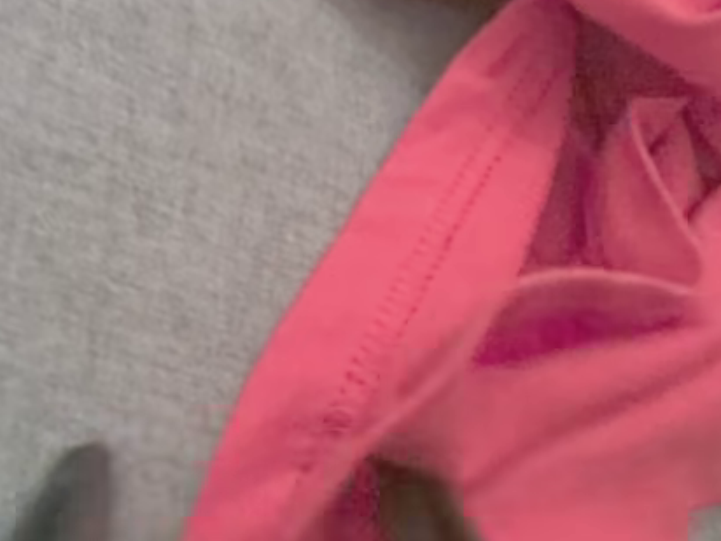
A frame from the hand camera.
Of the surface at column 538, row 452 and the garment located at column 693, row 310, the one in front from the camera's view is the surface at column 538, row 452.
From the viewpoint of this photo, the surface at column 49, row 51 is 4.6 inches away.
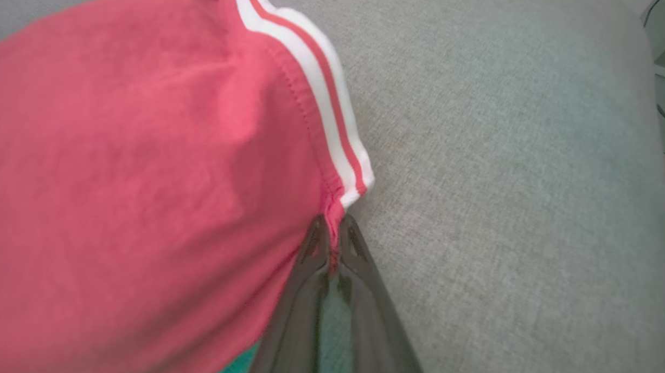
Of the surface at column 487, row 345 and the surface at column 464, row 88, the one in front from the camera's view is the surface at column 487, row 345.
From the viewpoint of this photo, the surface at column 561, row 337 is 3.6 inches away.
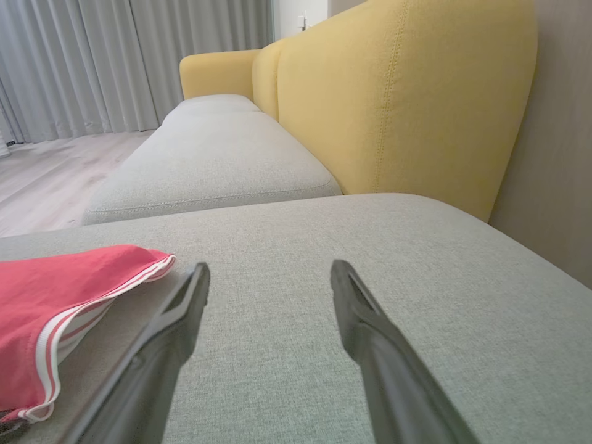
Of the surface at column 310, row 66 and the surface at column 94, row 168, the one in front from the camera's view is the surface at column 310, row 66.
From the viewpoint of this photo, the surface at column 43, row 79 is 114.9 inches away.
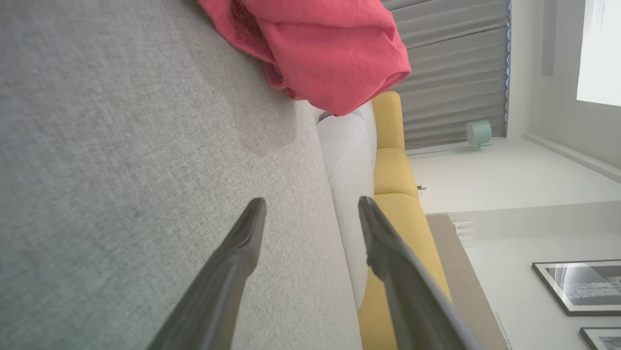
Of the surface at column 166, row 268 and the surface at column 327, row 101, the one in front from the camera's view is the surface at column 166, row 268.
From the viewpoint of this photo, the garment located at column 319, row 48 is 6.6 inches away.
